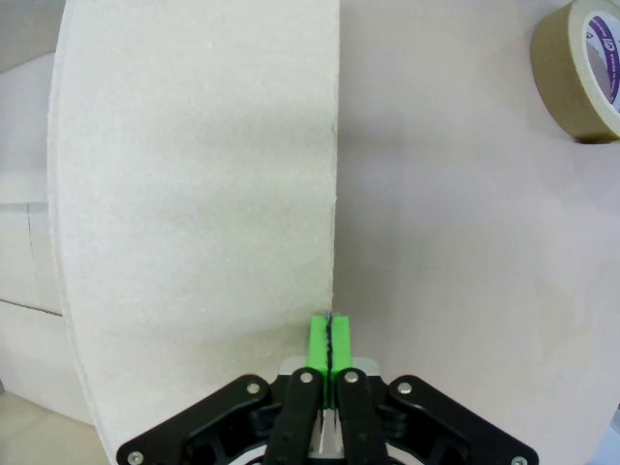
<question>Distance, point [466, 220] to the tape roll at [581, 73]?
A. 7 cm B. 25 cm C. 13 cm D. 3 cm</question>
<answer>C</answer>
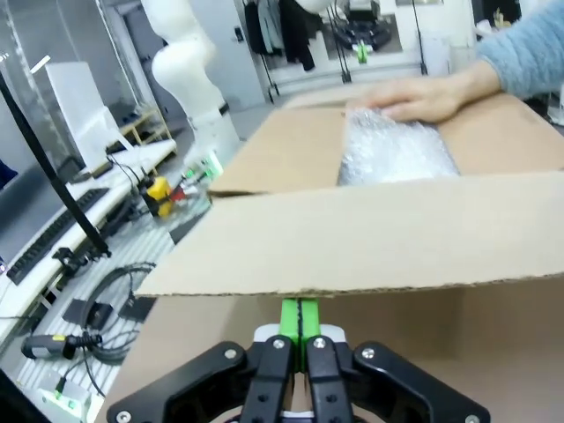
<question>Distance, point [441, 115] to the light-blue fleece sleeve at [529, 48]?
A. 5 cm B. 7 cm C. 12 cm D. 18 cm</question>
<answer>D</answer>
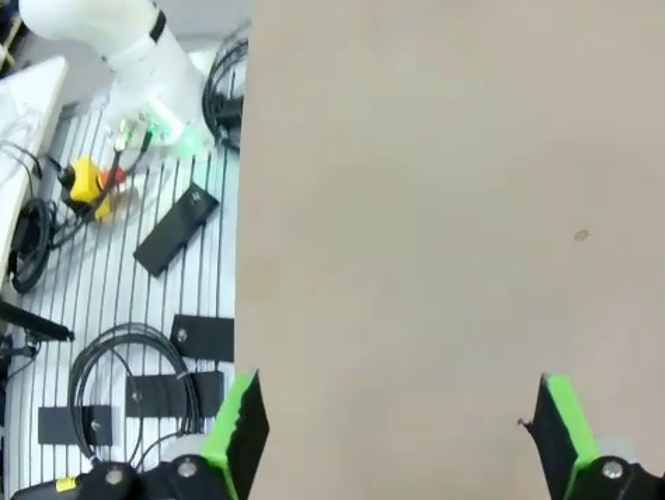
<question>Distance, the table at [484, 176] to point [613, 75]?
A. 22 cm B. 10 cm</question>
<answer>A</answer>
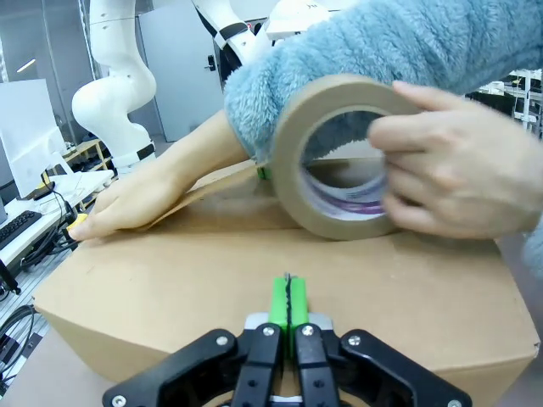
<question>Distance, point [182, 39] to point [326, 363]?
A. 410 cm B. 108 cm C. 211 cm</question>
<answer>A</answer>
